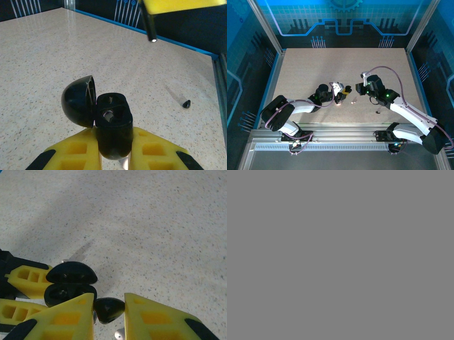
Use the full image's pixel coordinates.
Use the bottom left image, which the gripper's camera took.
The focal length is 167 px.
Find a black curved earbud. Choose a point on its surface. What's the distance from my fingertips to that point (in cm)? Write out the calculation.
Where the fingertips would meet: pixel (109, 301), depth: about 9.3 cm
Black curved earbud: pixel (110, 309), depth: about 8.4 cm
Forward = object depth - fingertip depth = 8.4 - 9.3 = -0.9 cm
Right of the fingertips: about 0.0 cm
Down from the fingertips: about 0.1 cm
Total distance = sqrt(forward^2 + right^2 + down^2) = sqrt((-0.9)^2 + 0.0^2 + 0.1^2) = 0.9 cm
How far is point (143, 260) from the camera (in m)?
0.30
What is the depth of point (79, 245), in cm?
35.3
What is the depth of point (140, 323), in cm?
6.0
